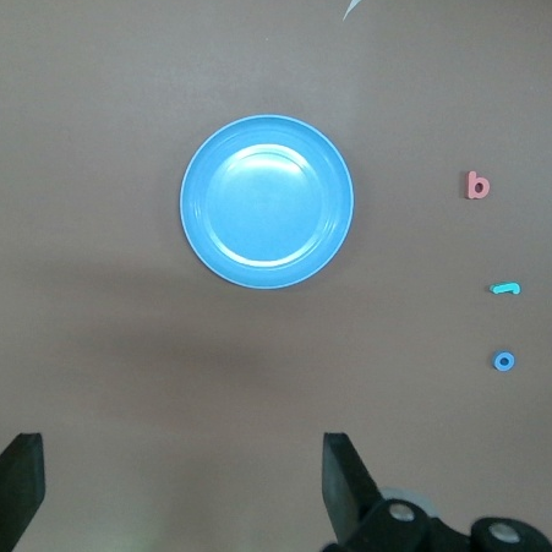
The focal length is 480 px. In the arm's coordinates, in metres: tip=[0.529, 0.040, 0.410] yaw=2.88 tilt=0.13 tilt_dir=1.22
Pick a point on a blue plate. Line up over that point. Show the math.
Blue plate: at (267, 201)
Where the gripper would land: (209, 243)
Error right in the image: about 0.069 m
Error up in the image: about 0.047 m
Image right, in the arm's axes = (cos(yaw), sin(yaw)) = (cos(2.88), sin(2.88)) = (-0.966, 0.259)
Image up, in the arm's axes = (-sin(yaw), cos(yaw)) = (-0.259, -0.966)
Move = error right * image right + error up * image up = 0.069 * (-0.966, 0.259) + 0.047 * (-0.259, -0.966) = (-0.079, -0.028) m
Goal = tip + move = (0.529, 0.040) + (-0.079, -0.028) = (0.450, 0.012) m
Length of the move = sqrt((-0.079)^2 + (-0.028)^2) = 0.084 m
Lined up already (within 0.02 m)? 0.084 >= 0.02, so no
